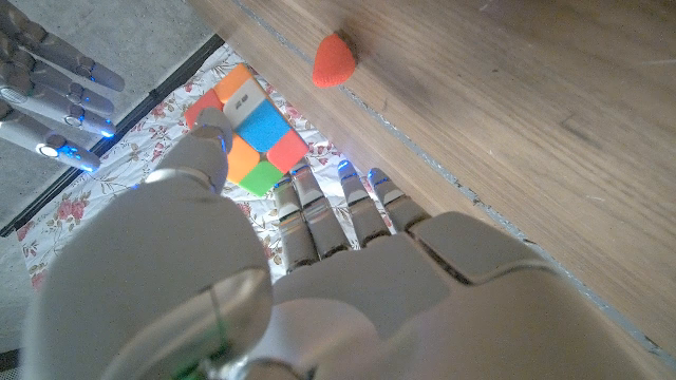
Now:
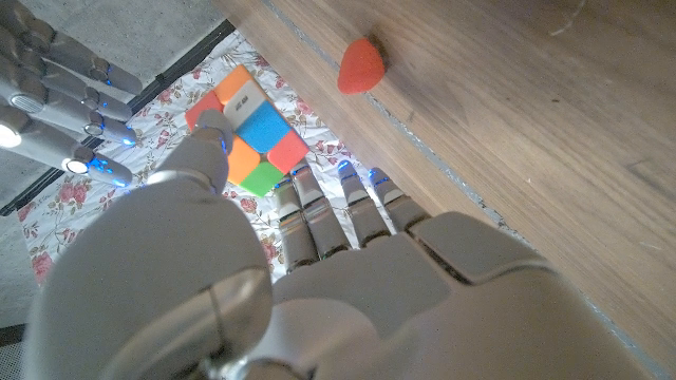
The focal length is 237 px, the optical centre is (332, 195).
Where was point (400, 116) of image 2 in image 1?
[376, 107]
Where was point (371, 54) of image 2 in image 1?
[341, 48]
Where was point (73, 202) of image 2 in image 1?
[71, 218]
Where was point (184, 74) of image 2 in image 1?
[176, 88]
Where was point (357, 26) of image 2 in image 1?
[328, 25]
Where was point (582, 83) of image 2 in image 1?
[512, 51]
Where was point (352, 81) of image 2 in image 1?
[326, 75]
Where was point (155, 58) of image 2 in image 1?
[148, 75]
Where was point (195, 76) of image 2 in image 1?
[187, 89]
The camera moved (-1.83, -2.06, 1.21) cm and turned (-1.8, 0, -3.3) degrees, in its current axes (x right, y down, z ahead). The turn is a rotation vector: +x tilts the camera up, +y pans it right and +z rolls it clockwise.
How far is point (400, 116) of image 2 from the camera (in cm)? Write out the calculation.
Same point in image 1: (376, 107)
Lens distortion: small, but non-square pixels can throw off triangulation
Estimated depth ≈ 26.6 cm
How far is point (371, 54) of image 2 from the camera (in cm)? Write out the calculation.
Same point in image 1: (341, 48)
Lens distortion: small, but non-square pixels can throw off triangulation
Estimated depth ≈ 20.7 cm
